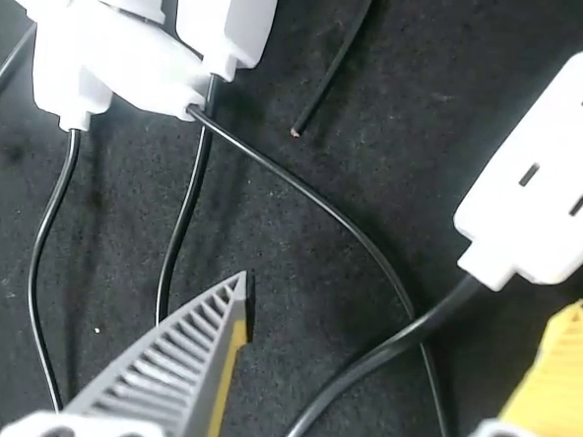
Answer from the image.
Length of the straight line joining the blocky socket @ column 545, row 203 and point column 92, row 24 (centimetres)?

15.2

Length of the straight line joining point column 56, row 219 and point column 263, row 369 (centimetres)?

11.3

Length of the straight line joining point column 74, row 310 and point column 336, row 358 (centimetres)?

11.1

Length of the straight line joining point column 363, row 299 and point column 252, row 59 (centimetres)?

8.8

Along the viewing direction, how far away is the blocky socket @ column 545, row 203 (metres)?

0.109

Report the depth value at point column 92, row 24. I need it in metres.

0.154

